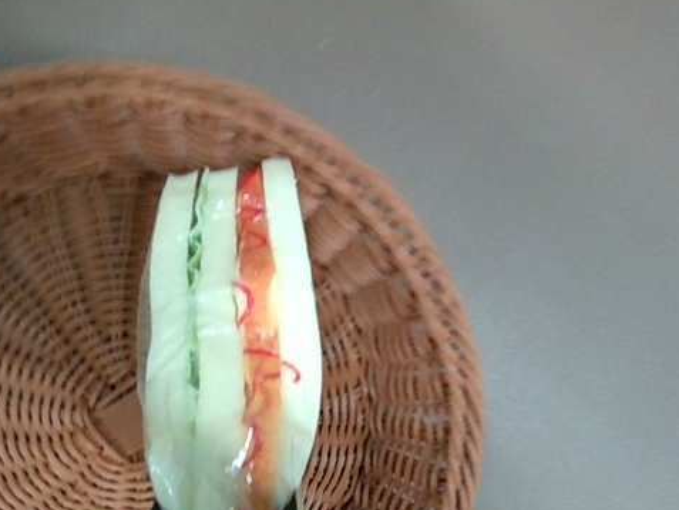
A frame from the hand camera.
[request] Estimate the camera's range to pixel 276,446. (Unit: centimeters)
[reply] 13.8 cm
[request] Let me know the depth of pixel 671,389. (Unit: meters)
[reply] 0.310 m
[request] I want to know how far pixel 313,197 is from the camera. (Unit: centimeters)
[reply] 22.6 cm
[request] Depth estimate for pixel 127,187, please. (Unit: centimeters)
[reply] 23.9 cm
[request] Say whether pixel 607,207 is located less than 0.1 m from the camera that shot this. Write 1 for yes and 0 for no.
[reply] 0
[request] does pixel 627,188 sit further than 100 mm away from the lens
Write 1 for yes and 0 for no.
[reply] 1
